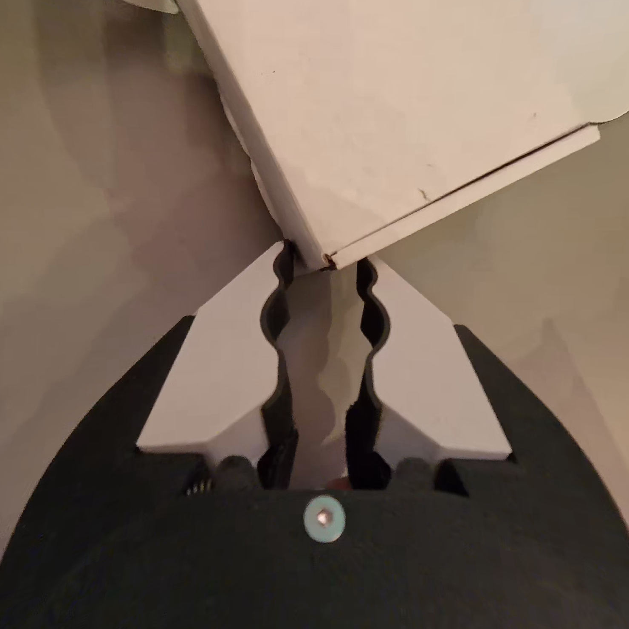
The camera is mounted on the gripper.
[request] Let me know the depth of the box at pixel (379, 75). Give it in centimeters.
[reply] It's 10.4 cm away.
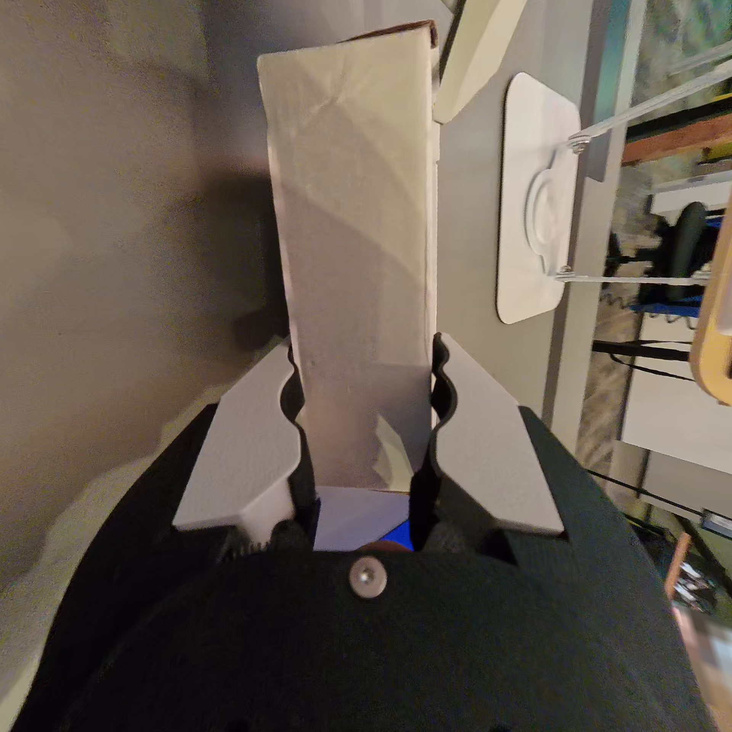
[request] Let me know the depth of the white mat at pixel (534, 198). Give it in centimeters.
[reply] It's 32.0 cm away.
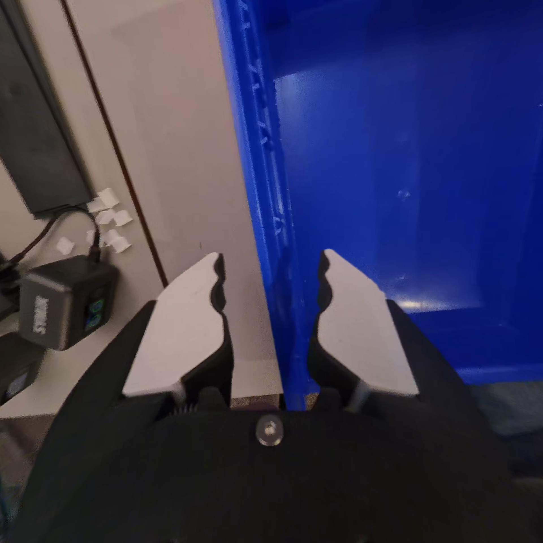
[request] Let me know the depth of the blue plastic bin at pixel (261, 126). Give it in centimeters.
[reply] It's 11.7 cm away.
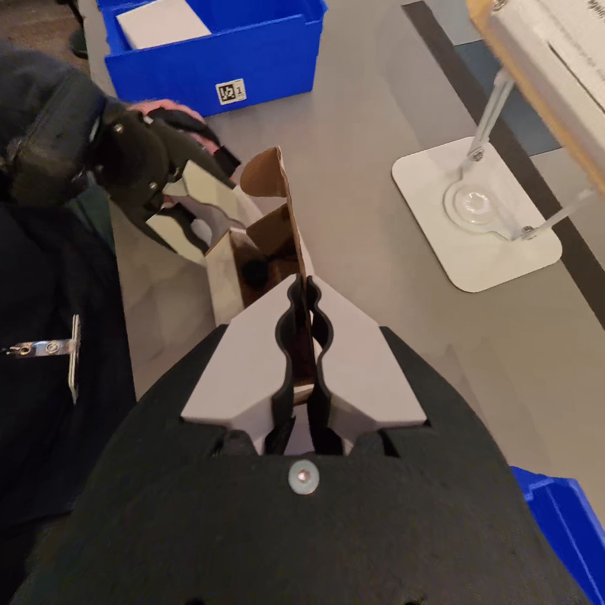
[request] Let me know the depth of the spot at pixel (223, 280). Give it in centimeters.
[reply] It's 23.5 cm away.
